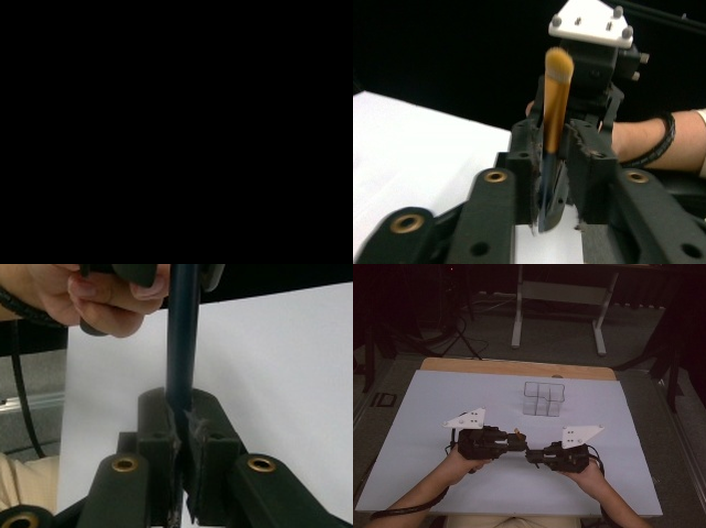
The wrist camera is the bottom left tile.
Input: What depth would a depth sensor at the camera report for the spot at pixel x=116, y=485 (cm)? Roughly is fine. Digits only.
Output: 6
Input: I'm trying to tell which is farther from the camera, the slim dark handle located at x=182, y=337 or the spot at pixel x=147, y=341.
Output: spot at pixel x=147, y=341
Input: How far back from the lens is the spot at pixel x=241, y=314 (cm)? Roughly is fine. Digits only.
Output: 51
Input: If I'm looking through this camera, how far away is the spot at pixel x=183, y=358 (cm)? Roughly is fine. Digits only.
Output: 9
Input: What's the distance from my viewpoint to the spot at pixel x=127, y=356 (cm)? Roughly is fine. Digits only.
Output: 43
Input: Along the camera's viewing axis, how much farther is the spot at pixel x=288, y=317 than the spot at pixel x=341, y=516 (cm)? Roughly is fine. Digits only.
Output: 25
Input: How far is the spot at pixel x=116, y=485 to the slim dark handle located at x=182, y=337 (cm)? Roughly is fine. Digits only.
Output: 4
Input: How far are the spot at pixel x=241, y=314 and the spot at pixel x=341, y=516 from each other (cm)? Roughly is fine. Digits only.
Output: 34
